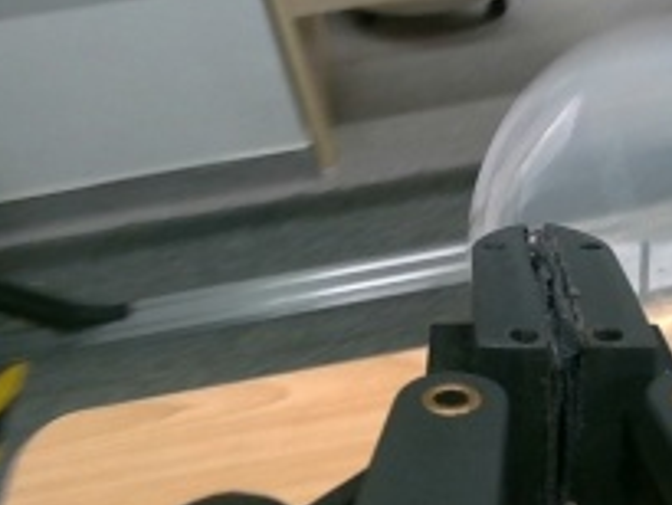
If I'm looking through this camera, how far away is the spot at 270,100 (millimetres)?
1301 mm
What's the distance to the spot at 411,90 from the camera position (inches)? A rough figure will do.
62 in
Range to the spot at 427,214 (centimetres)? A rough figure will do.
130 cm
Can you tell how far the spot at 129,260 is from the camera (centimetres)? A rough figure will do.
138 cm
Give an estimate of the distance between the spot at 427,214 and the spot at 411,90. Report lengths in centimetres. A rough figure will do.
40 cm
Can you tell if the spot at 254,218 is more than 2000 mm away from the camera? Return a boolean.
false
